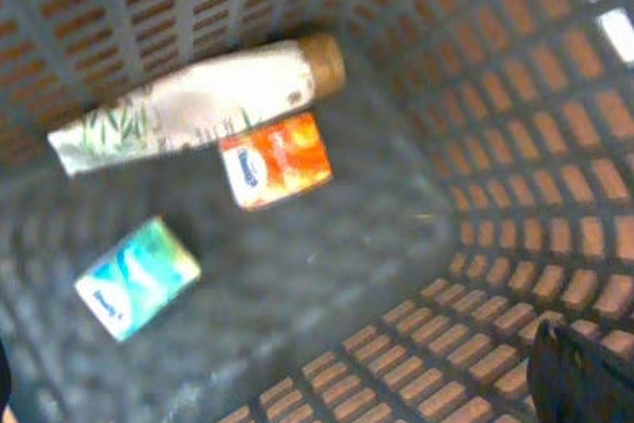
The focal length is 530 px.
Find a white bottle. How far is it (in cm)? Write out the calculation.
Position in the image: (236, 90)
Opposite edges: (57, 154), (341, 54)
Size in the image = sqrt((341 - 57)**2 + (154 - 54)**2) = 301 px
Real size ~ 21.0 cm
Distance from the camera = focal length * real size / size in the image = 530 * 21.0 / 301 = 37.0 cm
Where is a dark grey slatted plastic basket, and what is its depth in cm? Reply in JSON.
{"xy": [555, 119], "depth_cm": 29.8}
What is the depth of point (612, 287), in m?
0.28
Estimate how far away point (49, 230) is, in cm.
37.9
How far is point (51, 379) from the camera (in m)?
0.37
